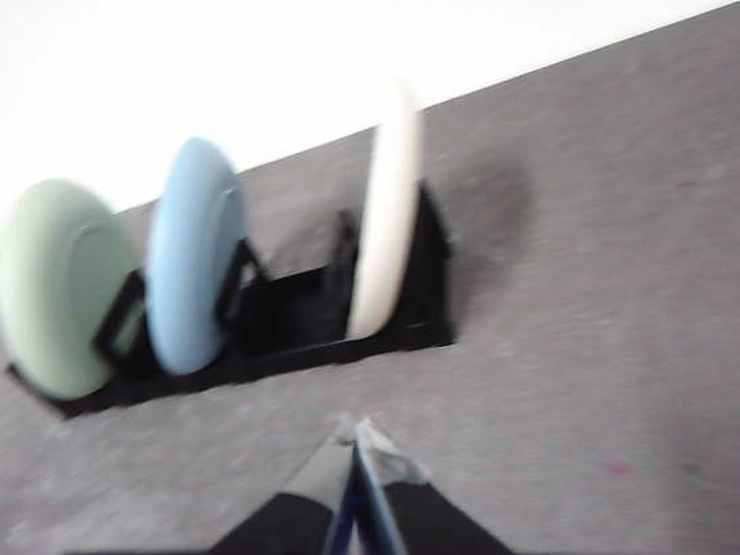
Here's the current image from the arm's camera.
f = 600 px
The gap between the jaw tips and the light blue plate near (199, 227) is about 328 millimetres.
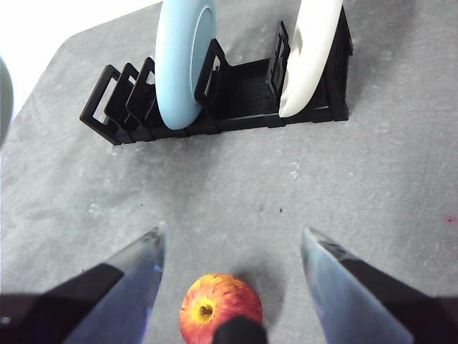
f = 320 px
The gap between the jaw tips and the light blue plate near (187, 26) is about 279 millimetres.
